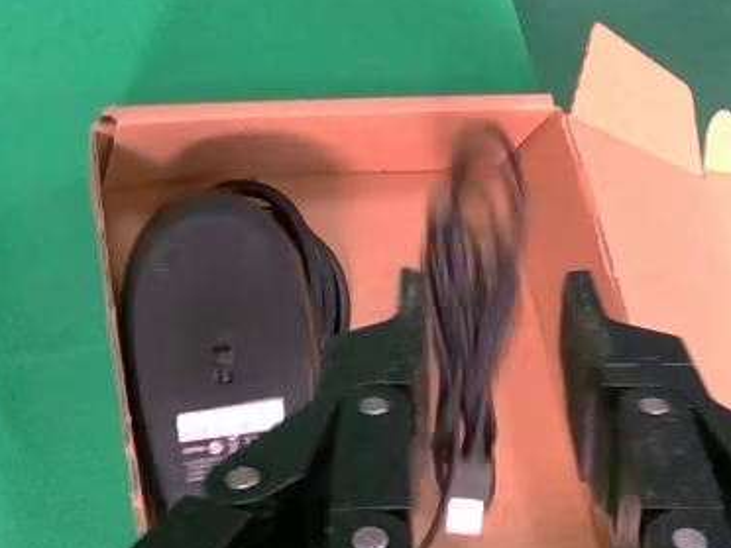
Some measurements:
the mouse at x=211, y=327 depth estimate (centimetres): 25
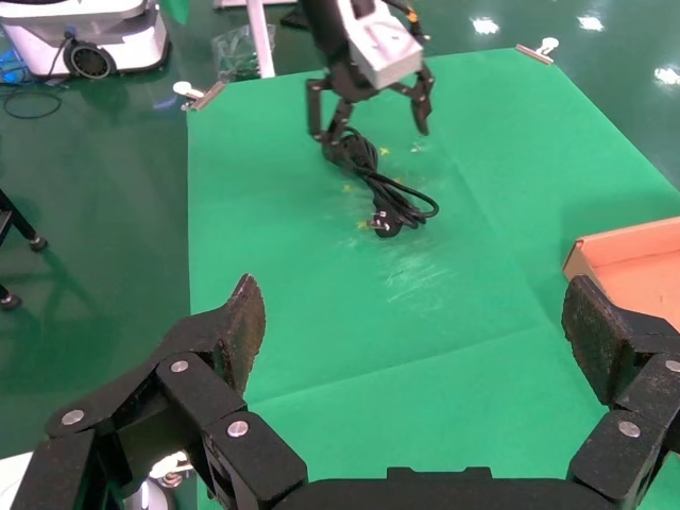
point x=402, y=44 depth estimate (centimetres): 41
